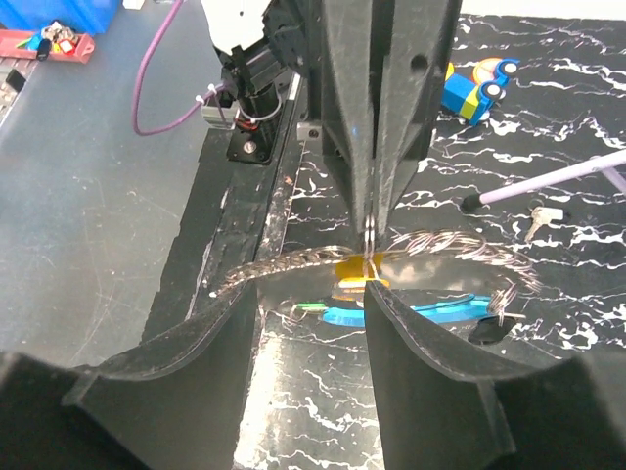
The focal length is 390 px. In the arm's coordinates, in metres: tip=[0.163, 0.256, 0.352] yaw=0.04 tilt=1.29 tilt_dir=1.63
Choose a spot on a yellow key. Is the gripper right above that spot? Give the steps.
Yellow key: at (354, 273)
Going straight down, the gripper lands at: (332, 371)
Gap right in the picture ≈ 0.019 m
Gap up in the picture ≈ 0.012 m
Picture right, in the arm's axes = (cos(yaw), sin(yaw)) = (cos(0.04), sin(0.04)) = (0.999, 0.040)
Picture up, in the arm's axes = (-sin(yaw), cos(yaw)) = (-0.040, 0.999)
Move = gap right × picture right + gap up × picture up = 0.019 × (0.999, 0.040) + 0.012 × (-0.040, 0.999) = (0.019, 0.013) m
Goal = tip + move = (0.163, 0.256) + (0.019, 0.013) = (0.182, 0.269) m
Length of the move = √(0.019² + 0.013²) = 0.023 m
Lined up (within 0.02 m)? 0.023 ≥ 0.02, so no
